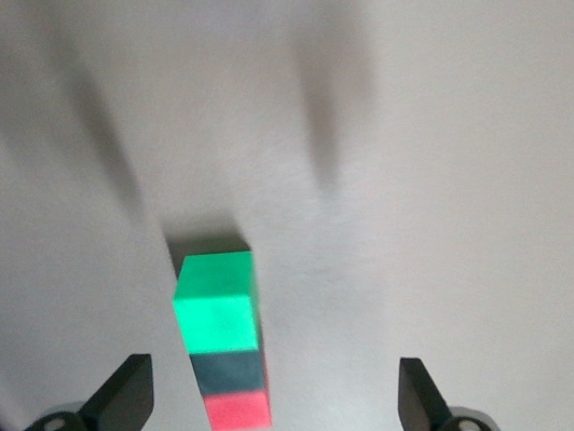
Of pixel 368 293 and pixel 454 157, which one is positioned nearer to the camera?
pixel 454 157

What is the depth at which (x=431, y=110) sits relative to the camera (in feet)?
0.618

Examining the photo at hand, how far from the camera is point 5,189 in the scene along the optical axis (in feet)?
0.642

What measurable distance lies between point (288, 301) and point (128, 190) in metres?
0.104

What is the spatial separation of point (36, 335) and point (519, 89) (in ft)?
0.925

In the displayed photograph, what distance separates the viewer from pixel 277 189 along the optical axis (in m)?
0.203

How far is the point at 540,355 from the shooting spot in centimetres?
27.5

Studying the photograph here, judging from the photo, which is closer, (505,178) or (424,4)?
(424,4)

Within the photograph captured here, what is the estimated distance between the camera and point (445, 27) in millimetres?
172

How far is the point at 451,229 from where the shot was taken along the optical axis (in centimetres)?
22.0

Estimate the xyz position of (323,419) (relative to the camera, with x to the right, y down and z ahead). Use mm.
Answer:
(25, 143, 287)

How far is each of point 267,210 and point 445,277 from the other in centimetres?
11.1

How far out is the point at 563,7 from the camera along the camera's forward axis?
0.170 metres

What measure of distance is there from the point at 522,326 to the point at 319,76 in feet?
0.677

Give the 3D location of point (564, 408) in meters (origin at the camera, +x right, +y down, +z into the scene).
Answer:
(0.211, 0.147, 0.304)

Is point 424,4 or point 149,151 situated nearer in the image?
point 424,4

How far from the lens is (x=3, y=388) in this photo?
0.255m
